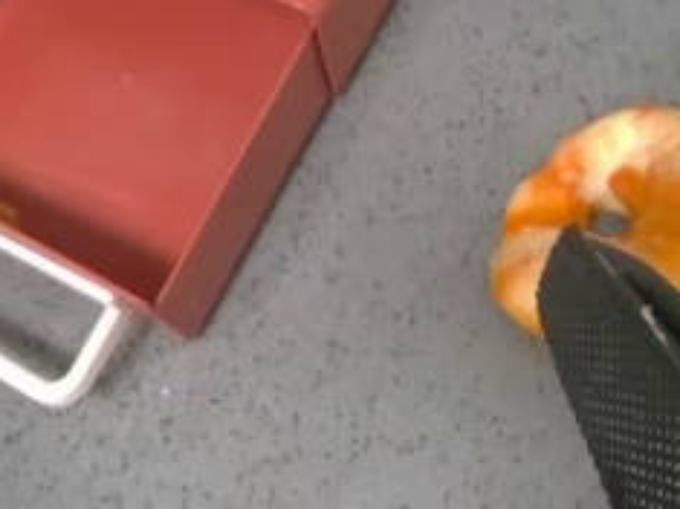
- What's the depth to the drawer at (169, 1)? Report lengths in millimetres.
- Roughly 467 mm from the viewpoint.
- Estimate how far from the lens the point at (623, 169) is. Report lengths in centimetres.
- It's 40.1 cm away.
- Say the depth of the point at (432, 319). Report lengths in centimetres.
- Maybe 41.0 cm.
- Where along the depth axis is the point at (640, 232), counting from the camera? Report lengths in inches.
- Its depth is about 14.9 in.
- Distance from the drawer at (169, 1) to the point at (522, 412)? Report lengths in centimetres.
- ~25.5 cm
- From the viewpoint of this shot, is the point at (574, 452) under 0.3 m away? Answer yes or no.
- No.
